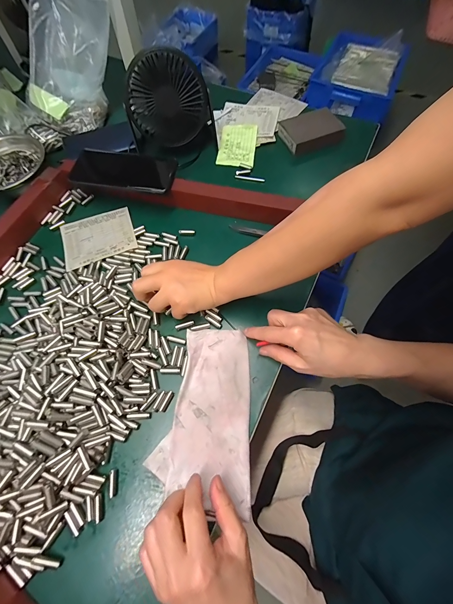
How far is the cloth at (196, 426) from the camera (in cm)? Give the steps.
Edge pixels: (210, 330), (210, 520)
True span ~ 22.2 cm
Span in the image = 520 - 330 = 190 px
Focal length ~ 270 px
Depth = focal length * true span / span in the image = 270 * 22.2 / 190 = 31.5 cm
